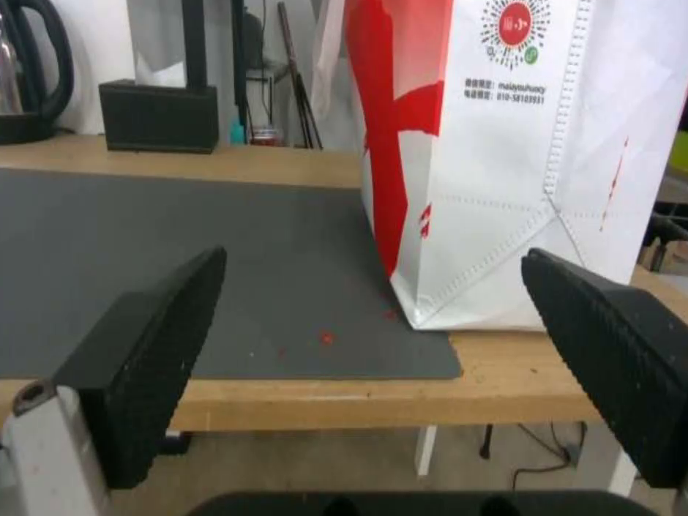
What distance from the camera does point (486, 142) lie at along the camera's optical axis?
0.271 metres

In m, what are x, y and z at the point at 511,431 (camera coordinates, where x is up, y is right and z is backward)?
(-0.489, 0.628, -1.328)

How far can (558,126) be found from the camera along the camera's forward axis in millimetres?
263

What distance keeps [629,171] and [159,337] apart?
0.334m

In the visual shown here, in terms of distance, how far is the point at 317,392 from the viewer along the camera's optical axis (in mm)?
260

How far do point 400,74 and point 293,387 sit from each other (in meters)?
0.204

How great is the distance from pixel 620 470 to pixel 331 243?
1.298 ft

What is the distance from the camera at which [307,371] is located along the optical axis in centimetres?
27.4

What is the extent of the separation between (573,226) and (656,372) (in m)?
0.248

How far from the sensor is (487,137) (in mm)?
270

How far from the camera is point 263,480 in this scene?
108.8 cm

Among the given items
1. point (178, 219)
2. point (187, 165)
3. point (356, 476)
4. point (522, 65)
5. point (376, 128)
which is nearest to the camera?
point (522, 65)

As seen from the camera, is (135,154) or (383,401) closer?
(383,401)

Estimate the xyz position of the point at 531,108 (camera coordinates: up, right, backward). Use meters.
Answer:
(0.082, 0.138, -0.261)

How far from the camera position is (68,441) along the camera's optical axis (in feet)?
0.201

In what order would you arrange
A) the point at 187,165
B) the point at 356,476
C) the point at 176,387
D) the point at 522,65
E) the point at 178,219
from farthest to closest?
1. the point at 356,476
2. the point at 187,165
3. the point at 178,219
4. the point at 522,65
5. the point at 176,387

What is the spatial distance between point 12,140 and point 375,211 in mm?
766

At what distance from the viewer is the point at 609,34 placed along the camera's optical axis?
24.5 cm

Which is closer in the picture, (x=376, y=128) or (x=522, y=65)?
(x=522, y=65)

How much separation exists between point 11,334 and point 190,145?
0.523 meters

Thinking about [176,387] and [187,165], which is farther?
[187,165]

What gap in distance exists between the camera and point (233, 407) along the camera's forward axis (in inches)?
9.87

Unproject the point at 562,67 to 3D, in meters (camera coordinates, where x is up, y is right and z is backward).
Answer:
(0.102, 0.156, -0.252)
